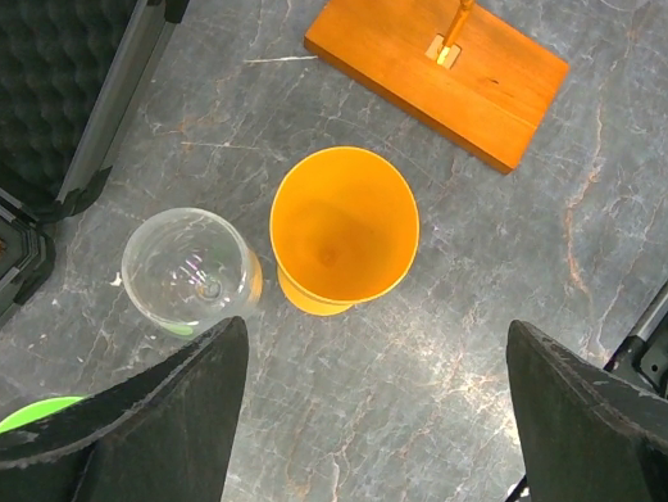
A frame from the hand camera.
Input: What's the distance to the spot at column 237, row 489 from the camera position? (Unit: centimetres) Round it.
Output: 42
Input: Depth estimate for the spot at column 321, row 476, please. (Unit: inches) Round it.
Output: 17
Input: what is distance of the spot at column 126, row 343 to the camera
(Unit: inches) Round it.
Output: 17
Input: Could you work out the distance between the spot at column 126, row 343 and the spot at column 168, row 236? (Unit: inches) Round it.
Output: 7
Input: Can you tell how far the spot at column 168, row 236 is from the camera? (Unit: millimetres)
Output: 286
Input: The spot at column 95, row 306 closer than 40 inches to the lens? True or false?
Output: true
